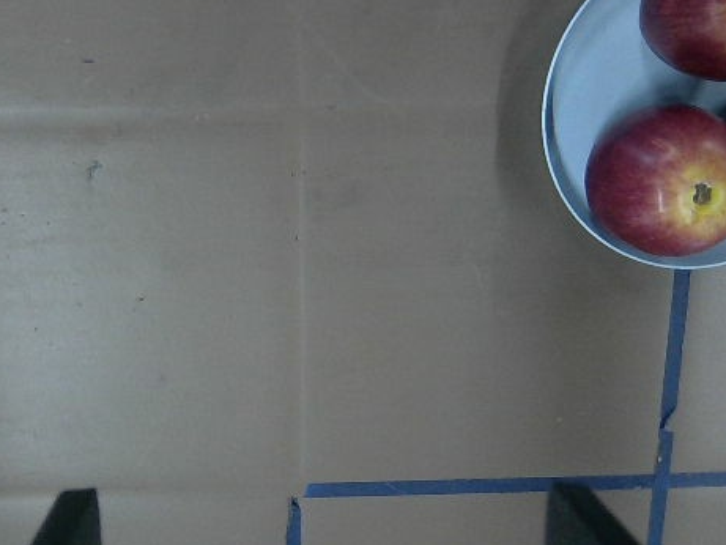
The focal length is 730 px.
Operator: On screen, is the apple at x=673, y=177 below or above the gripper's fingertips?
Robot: above
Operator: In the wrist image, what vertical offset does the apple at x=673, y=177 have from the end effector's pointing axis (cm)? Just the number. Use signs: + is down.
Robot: -6.8
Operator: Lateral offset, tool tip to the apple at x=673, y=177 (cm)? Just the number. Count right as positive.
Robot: 19.0
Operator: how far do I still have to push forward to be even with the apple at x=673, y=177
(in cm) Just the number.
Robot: 21.4
